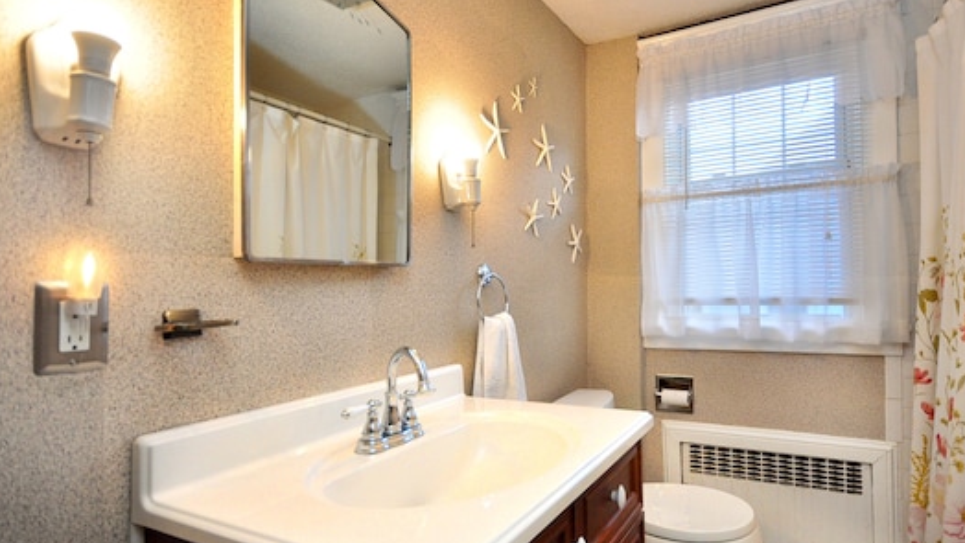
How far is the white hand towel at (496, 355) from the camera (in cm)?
157.5
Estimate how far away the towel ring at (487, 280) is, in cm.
164.3
